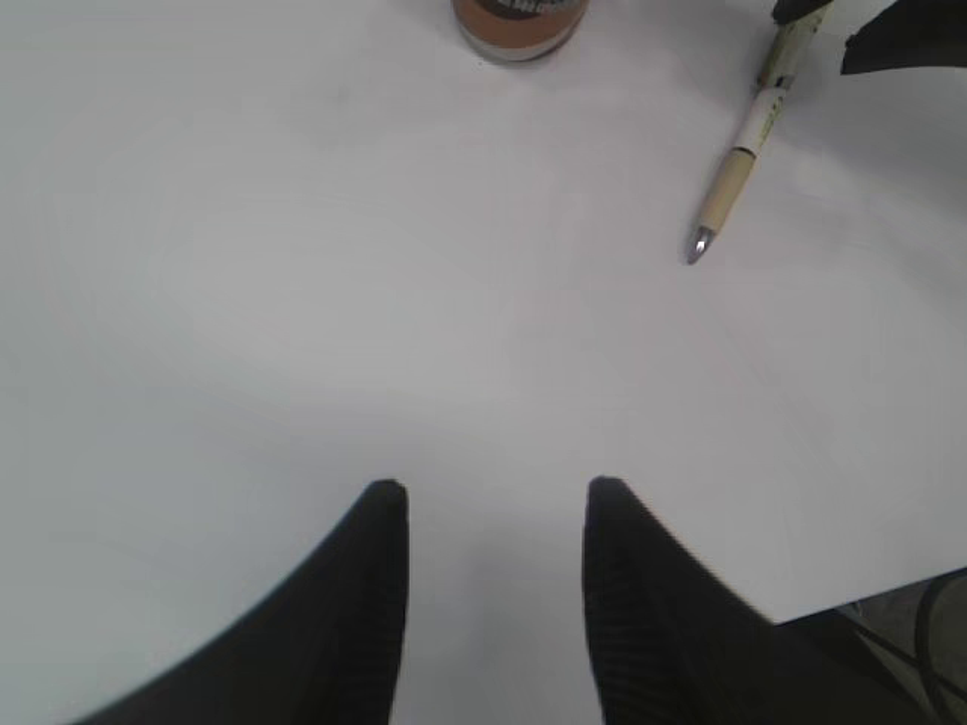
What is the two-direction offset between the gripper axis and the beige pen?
Right 0.133 meters; up 0.074 meters

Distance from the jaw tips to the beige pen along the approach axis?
0.259 meters

